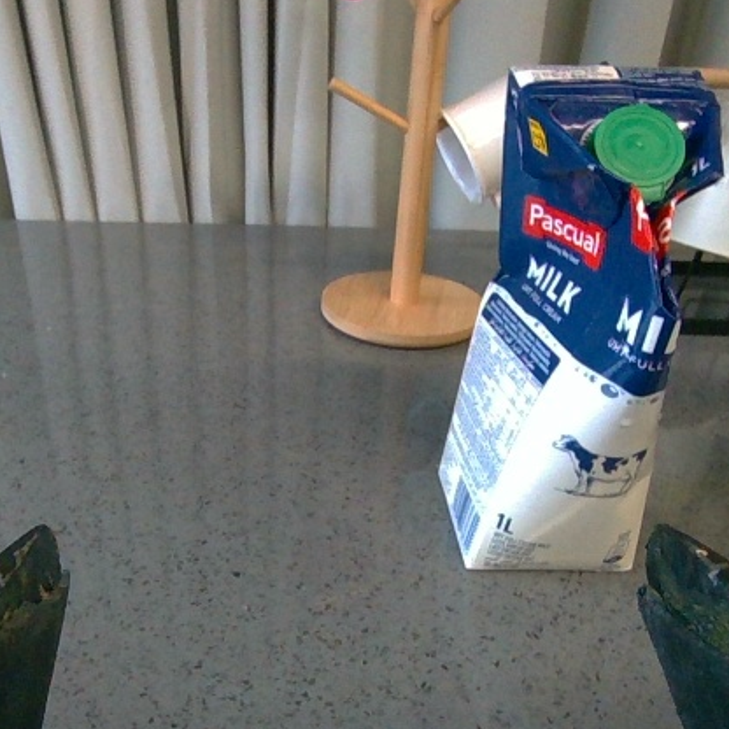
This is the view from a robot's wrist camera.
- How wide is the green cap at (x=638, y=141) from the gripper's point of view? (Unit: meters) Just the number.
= 0.030
